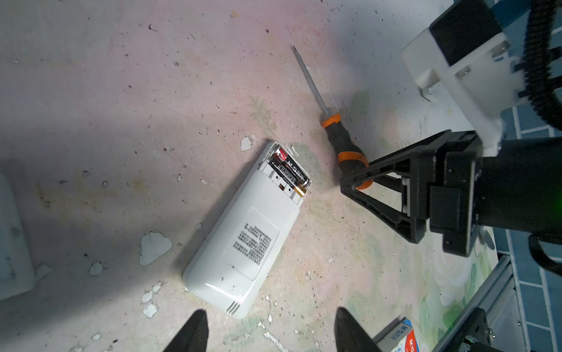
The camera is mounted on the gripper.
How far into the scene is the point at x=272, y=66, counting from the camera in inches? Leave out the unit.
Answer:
8.4
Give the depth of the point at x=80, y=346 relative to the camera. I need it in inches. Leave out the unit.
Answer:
4.4
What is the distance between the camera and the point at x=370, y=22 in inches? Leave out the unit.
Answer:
12.3
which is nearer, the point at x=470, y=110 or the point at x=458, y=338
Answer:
point at x=470, y=110
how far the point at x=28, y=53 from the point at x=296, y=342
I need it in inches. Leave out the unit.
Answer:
10.5
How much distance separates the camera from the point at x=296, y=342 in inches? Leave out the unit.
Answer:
7.4
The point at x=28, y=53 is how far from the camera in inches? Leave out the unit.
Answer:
4.7
